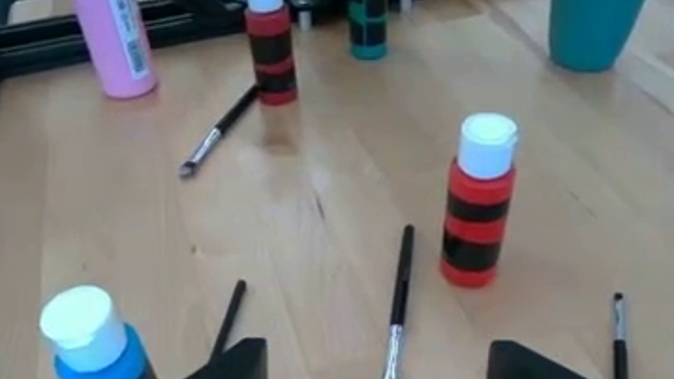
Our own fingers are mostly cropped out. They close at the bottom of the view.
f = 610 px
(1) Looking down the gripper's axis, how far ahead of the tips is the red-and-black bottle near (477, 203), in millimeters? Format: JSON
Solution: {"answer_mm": 209}
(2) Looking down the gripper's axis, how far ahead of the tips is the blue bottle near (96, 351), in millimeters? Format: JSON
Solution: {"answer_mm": 107}
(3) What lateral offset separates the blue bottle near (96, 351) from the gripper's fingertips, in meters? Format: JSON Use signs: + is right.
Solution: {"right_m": -0.10}
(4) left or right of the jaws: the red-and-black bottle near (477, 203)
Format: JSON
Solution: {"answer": "right"}
